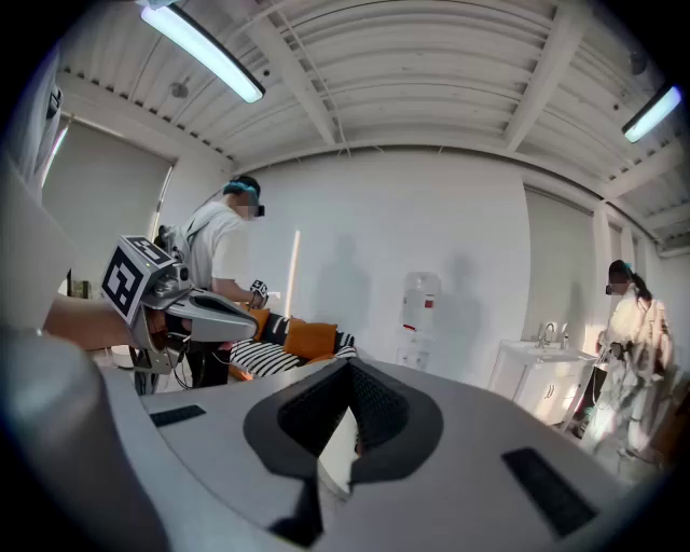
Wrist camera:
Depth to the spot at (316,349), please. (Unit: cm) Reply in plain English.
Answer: 141 centimeters or so.
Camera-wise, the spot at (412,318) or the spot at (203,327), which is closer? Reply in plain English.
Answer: Pretty sure it's the spot at (203,327).
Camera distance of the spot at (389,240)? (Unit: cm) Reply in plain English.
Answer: It's 151 centimeters away.
